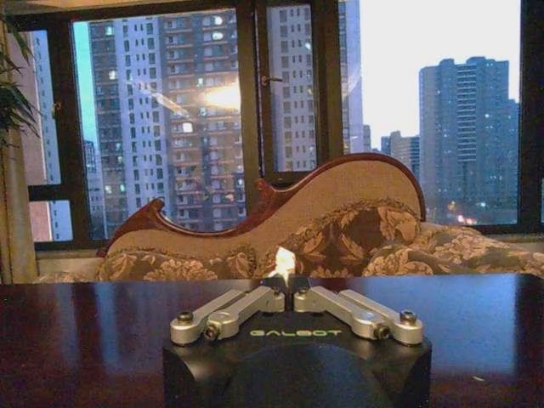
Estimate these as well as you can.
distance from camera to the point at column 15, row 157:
221 cm
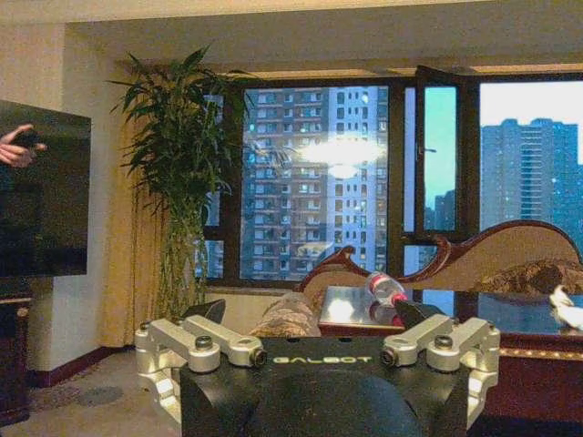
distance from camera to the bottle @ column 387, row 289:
84 cm
